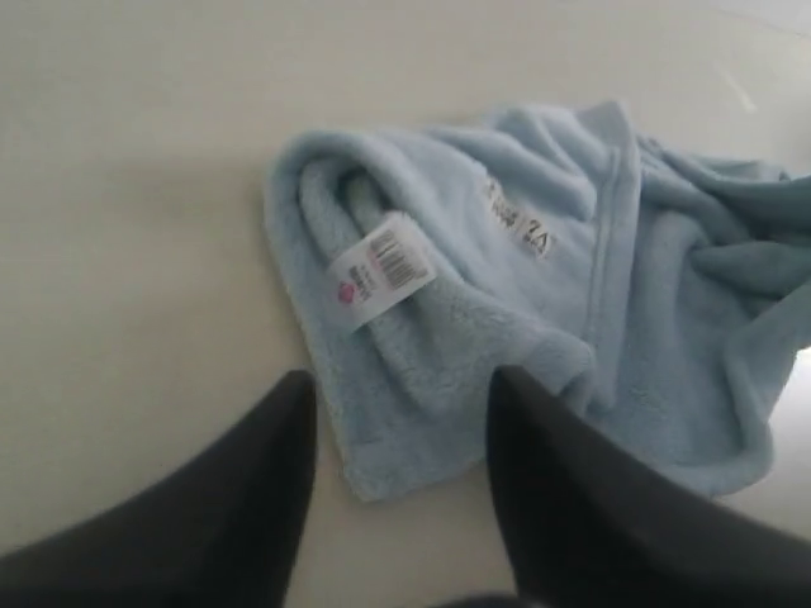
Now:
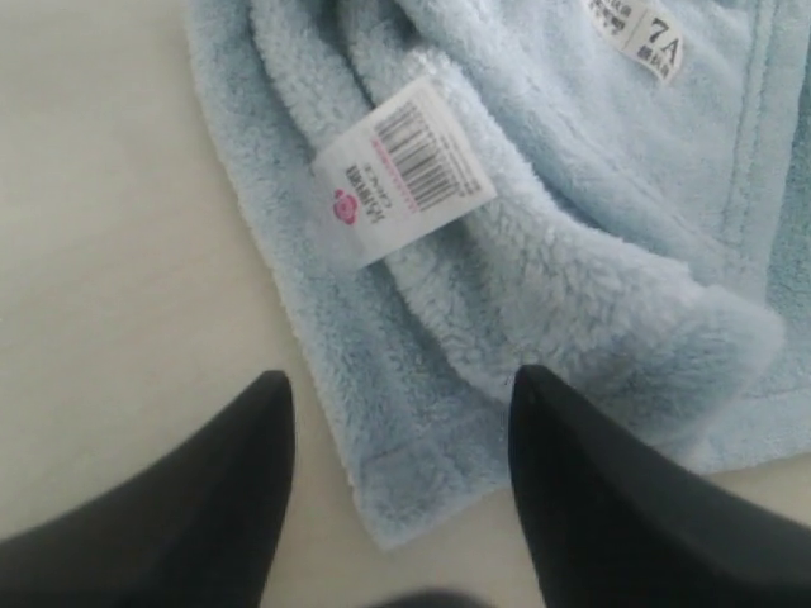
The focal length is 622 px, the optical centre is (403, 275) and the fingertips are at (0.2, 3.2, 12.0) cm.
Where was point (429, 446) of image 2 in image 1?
[393, 442]
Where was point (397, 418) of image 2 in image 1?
[373, 422]
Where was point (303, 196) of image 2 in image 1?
[321, 286]
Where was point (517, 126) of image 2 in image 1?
[448, 254]
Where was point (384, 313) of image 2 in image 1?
[366, 359]
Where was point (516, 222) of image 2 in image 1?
[447, 290]
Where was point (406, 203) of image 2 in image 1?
[385, 286]
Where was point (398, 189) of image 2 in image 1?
[380, 278]
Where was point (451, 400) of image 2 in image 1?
[406, 417]
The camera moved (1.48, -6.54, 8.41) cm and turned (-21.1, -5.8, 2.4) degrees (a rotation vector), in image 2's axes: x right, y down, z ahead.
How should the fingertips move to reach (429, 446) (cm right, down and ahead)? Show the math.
Same point in image 1: (393, 442)
Lens distortion: small
Without the rotation = (393, 442) rotated by (21.1, 5.8, -2.4) degrees = (458, 208)
Disparity in y = 208 - 446 = -238 px
Pixels from centre = 208 - 275 = -67 px
Depth = (focal length · move down - pixels from centre · move ahead) / disparity = (622 · (-6.54) - (-67) · 8.41) / (-238) = (-4067.88 - (-563.47)) / (-238) = -3504.41 / (-238) = 14.7 cm
Right of the camera = (x - centre x) · depth / focal length = (429 - 403) · 14.7 / 622 = 0.6 cm
Down from the camera = (y - centre y) · depth / focal length = (446 - 275) · 14.7 / 622 = 4.0 cm
Offset = (right, down, depth) - fingertips = (0.6, 4.0, 14.7) - (0.2, 3.2, 12.0) = (0.4, 0.8, 2.7) cm
Would the fingertips close on that exact spot? no
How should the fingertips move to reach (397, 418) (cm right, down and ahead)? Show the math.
Same point in image 1: (373, 422)
Lens distortion: small
Without the rotation = (373, 422) rotated by (21.1, 5.8, -2.4) degrees = (438, 189)
Disparity in y = 189 - 418 = -229 px
Pixels from centre = 189 - 275 = -86 px
Depth = (focal length · move down - pixels from centre · move ahead) / disparity = (622 · (-6.54) - (-86) · 8.41) / (-229) = (-4067.88 - (-723.26)) / (-229) = -3344.62 / (-229) = 14.6 cm
Right of the camera = (x - centre x) · depth / focal length = (397 - 403) · 14.6 / 622 = -0.1 cm
Down from the camera = (y - centre y) · depth / focal length = (418 - 275) · 14.6 / 622 = 3.4 cm
Offset = (right, down, depth) - fingertips = (-0.1, 3.4, 14.6) - (0.2, 3.2, 12.0) = (-0.3, 0.2, 2.6) cm
Would the fingertips close on that exact spot? no
